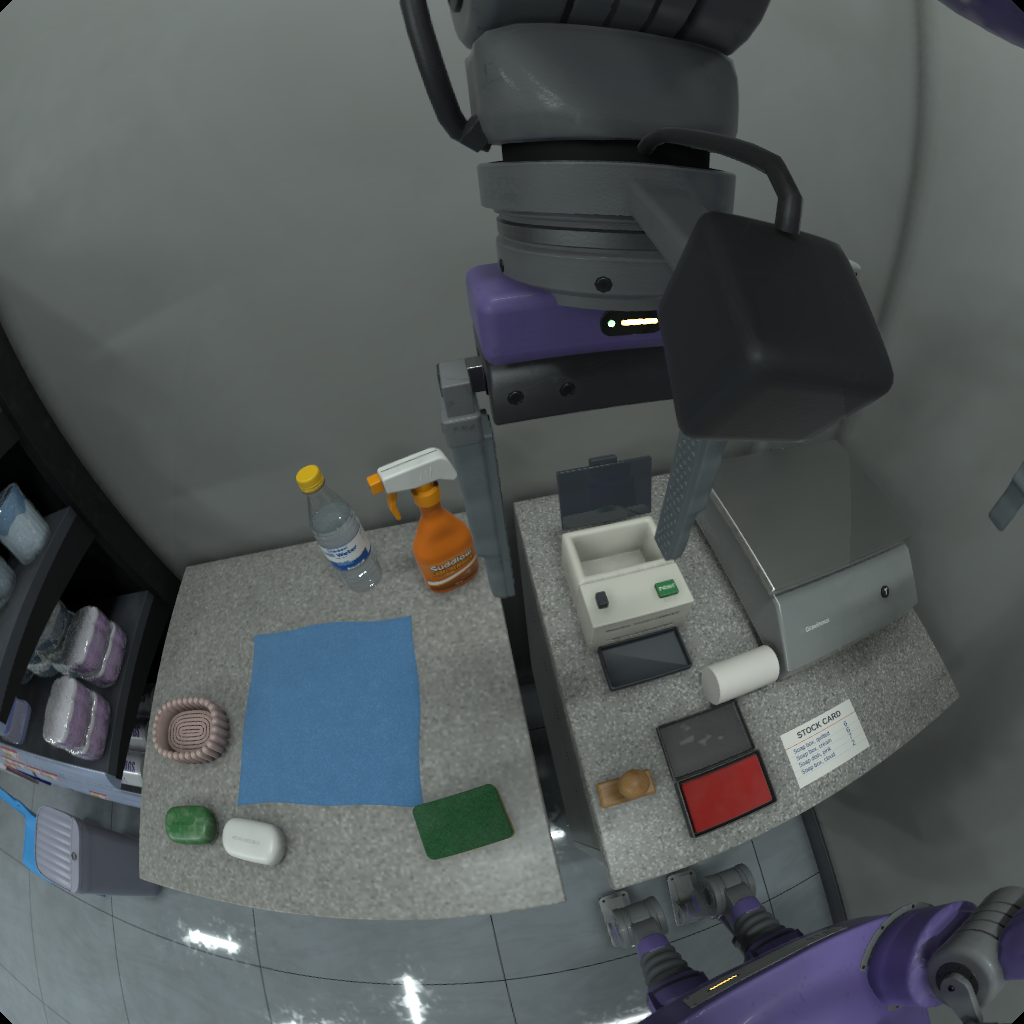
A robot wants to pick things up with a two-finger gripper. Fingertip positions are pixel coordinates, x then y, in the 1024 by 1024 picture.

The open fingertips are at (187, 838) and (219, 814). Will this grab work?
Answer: No

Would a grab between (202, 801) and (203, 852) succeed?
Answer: Yes

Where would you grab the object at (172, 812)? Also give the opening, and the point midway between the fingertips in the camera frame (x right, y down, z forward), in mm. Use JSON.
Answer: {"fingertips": [[194, 801], [198, 852]], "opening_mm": 75, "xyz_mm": [-417, 416, 351]}

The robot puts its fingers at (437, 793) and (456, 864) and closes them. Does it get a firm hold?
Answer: Yes

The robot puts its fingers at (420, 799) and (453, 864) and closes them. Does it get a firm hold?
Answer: Yes

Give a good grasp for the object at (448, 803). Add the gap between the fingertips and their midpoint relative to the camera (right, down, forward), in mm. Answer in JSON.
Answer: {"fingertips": [[453, 788], [478, 857]], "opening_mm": 86, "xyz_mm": [-50, 338, 382]}

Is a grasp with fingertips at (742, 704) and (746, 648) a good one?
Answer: Yes

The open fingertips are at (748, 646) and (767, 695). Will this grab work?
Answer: Yes

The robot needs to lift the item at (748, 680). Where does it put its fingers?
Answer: [[729, 654], [749, 701]]

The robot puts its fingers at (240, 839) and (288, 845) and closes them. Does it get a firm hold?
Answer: No

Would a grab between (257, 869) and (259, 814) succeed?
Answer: Yes

